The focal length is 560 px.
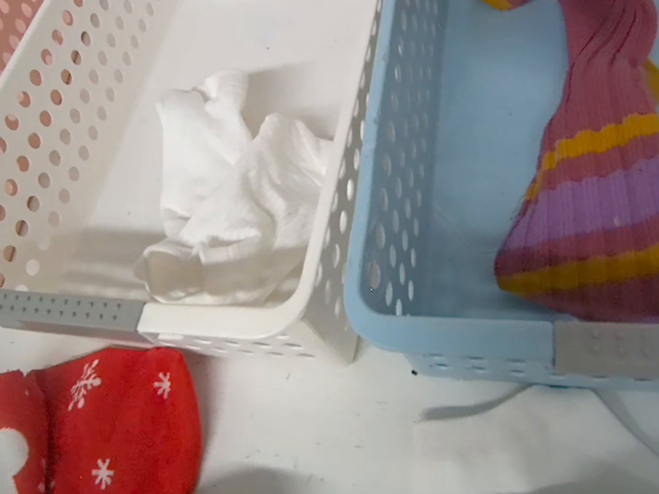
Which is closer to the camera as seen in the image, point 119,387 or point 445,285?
point 445,285

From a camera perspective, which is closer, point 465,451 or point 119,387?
point 465,451

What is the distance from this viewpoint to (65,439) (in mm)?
279

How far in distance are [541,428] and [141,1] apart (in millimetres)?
363

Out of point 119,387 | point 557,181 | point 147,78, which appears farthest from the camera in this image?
point 147,78

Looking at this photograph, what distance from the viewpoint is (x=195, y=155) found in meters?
0.311

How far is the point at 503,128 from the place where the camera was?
293 millimetres

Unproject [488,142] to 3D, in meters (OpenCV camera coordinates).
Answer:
(0.084, -0.051, 0.292)

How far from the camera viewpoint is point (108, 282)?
32.9cm

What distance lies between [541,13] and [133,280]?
0.899ft

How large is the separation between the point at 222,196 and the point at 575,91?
174 mm

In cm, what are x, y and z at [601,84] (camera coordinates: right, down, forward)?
(12.1, -6.7, 24.5)

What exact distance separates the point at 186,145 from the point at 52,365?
0.137 metres

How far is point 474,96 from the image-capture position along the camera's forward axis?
308mm

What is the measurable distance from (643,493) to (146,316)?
193 mm

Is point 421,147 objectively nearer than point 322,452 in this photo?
No

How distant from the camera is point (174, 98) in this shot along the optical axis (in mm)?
322

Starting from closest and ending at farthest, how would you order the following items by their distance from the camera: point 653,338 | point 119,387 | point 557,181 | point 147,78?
point 653,338 → point 557,181 → point 119,387 → point 147,78

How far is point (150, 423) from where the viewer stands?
0.273 m

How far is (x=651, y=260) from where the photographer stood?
209 millimetres

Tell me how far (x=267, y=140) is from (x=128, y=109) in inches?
5.93

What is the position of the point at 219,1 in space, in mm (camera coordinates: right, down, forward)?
(-82, -173, 422)

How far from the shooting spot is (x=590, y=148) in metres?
0.233
